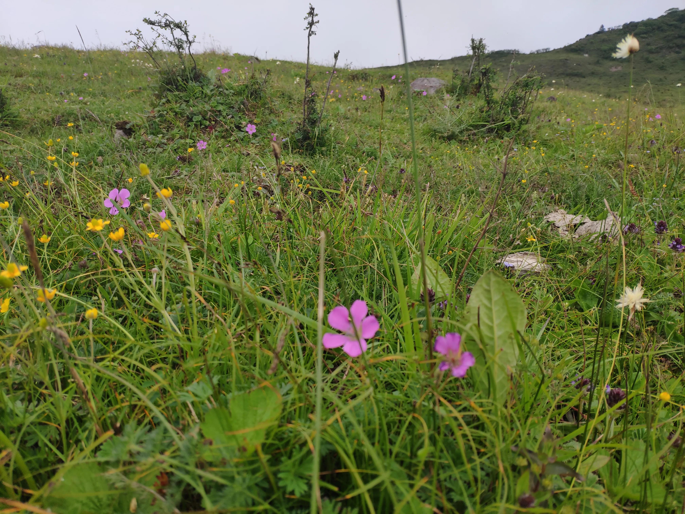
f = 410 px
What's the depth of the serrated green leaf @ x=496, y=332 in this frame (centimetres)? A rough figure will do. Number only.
35

